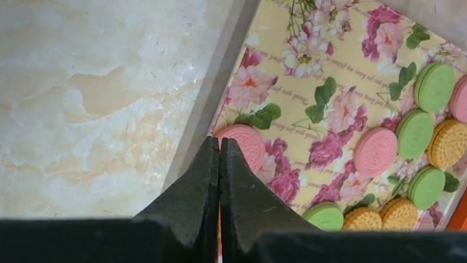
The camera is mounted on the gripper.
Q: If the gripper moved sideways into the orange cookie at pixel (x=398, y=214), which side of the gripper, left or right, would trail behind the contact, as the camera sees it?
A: left
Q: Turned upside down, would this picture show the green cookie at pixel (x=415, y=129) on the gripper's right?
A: no
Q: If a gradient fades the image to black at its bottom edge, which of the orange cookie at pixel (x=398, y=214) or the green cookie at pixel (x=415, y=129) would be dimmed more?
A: the orange cookie
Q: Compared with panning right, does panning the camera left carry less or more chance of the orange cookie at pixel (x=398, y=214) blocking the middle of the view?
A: less
